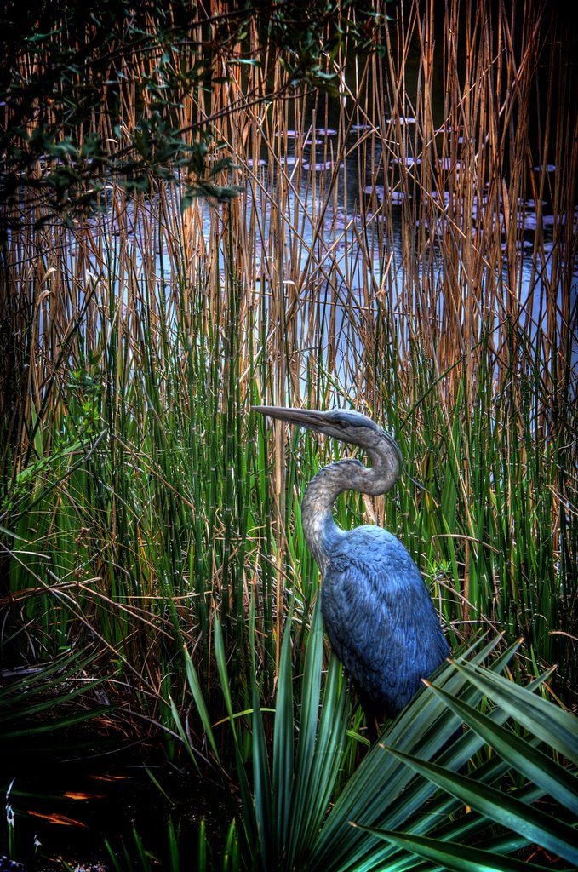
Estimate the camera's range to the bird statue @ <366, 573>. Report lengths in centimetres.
Roughly 233.3 cm from the viewpoint.
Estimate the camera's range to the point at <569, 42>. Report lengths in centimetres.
Roughly 273.1 cm from the viewpoint.
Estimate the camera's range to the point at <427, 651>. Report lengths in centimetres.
Roughly 237.2 cm from the viewpoint.
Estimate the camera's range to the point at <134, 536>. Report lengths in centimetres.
Roughly 282.9 cm from the viewpoint.
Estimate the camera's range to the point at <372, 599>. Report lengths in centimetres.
Roughly 233.6 cm from the viewpoint.
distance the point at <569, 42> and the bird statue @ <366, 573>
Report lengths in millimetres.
It comes to 1362 mm.
